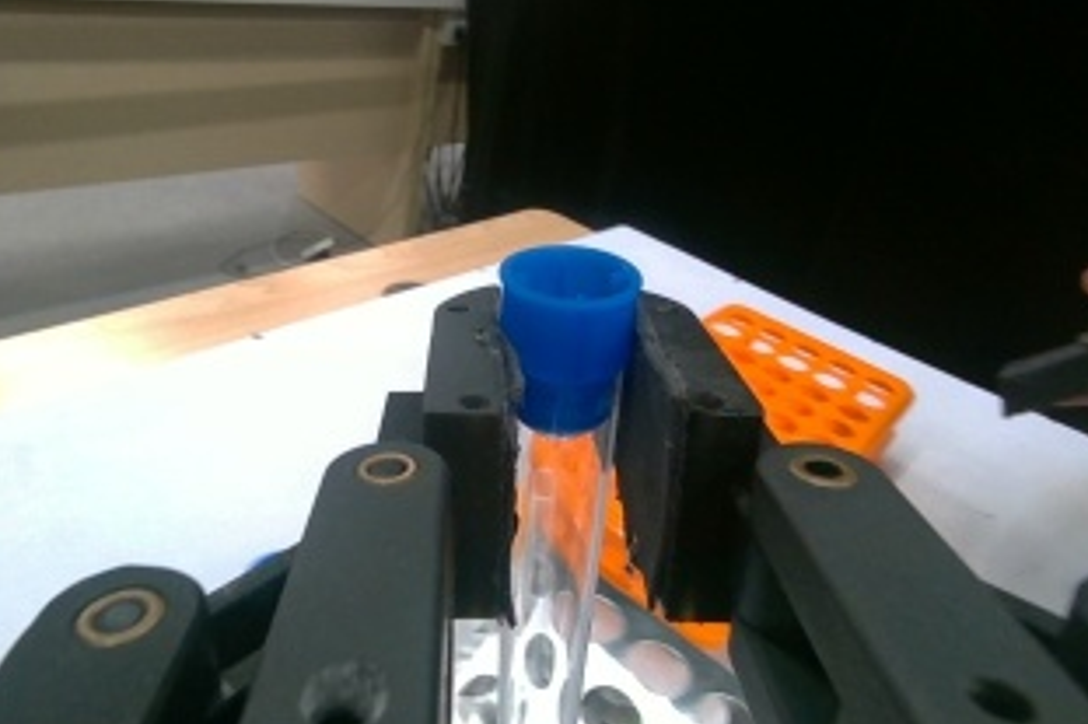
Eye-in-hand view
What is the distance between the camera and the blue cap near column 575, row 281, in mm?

Roughly 110 millimeters.

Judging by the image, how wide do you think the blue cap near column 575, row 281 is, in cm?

I'd put it at 1.6 centimeters.

